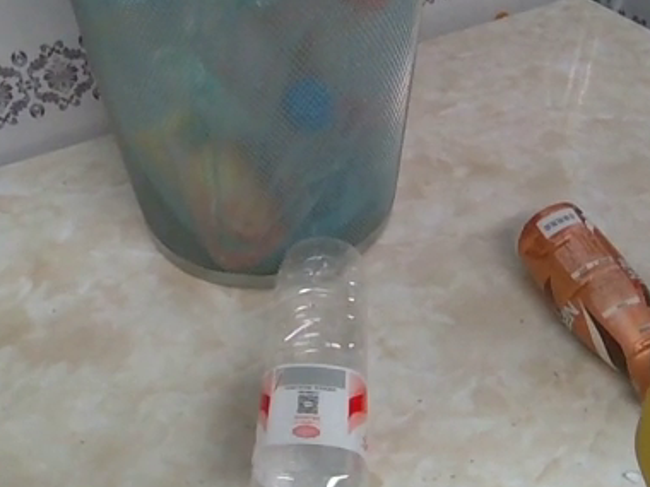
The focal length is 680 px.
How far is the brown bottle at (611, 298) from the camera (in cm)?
43.5
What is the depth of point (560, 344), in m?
0.458
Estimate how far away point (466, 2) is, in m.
0.816
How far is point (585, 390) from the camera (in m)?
0.430
